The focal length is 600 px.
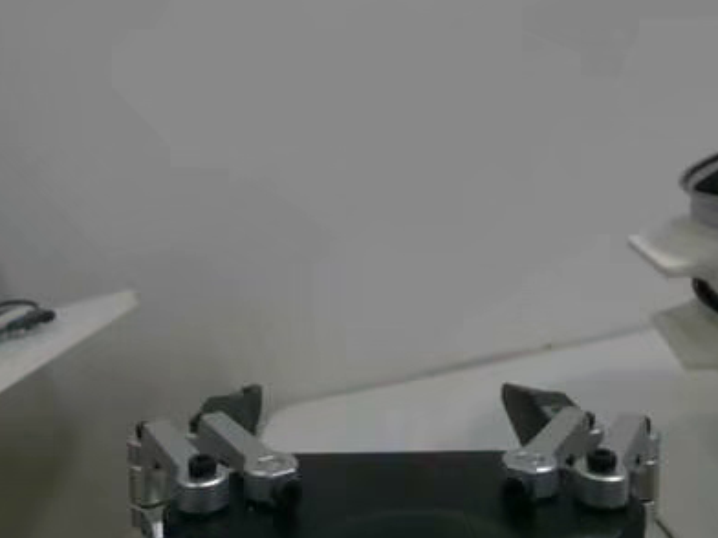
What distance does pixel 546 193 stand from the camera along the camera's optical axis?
686mm

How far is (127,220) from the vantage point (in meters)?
0.77

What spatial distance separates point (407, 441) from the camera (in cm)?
60.2

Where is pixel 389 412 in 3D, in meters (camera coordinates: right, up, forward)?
(0.033, -0.159, 0.673)

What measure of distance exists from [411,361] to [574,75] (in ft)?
1.25

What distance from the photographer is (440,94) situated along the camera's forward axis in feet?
2.22

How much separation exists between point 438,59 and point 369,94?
0.284 ft

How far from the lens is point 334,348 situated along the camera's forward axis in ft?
2.52

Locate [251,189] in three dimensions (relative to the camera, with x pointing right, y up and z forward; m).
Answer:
(-0.131, 0.097, 0.733)

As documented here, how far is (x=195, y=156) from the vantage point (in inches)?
28.92

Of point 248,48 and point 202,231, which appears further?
point 202,231

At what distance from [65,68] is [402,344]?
54.2cm

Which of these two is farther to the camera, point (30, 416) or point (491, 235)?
point (30, 416)

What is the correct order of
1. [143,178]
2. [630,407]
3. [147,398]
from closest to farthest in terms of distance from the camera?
[630,407] < [143,178] < [147,398]

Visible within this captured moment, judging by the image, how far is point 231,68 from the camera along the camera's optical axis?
27.67 inches

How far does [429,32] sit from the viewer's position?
2.172ft

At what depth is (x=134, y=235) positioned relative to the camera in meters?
0.77

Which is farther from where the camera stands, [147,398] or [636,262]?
[147,398]

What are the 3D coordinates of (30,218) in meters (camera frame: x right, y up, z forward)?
(-0.437, 0.067, 0.788)

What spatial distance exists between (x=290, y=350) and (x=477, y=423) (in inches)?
10.74

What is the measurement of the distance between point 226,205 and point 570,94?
1.383ft

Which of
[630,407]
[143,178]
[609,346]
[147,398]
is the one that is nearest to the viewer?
[630,407]

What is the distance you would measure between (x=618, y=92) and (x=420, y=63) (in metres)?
0.22
